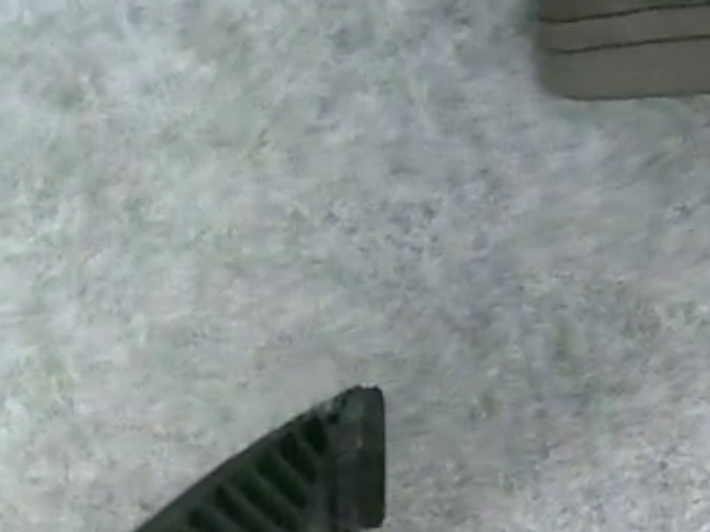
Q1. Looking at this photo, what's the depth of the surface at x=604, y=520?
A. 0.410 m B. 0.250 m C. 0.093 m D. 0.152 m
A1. B.

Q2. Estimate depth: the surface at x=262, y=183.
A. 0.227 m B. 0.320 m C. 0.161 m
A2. A.

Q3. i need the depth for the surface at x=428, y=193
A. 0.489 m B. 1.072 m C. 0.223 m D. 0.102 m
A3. C.

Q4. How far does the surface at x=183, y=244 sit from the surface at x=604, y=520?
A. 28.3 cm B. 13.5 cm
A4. B.

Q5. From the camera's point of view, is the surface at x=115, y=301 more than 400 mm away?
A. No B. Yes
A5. A.

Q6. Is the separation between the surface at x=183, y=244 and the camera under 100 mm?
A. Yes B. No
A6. B.

